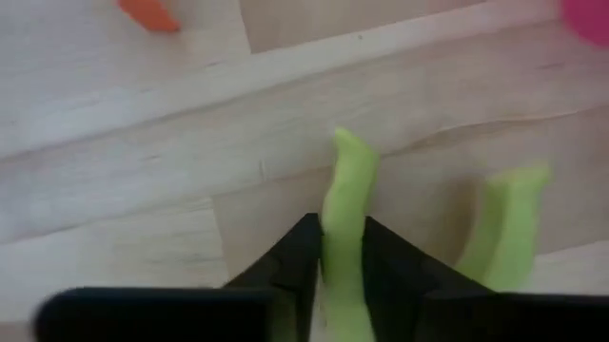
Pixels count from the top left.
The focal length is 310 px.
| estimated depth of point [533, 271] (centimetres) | 11 |
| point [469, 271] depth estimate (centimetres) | 10 |
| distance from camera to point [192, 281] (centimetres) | 11 |
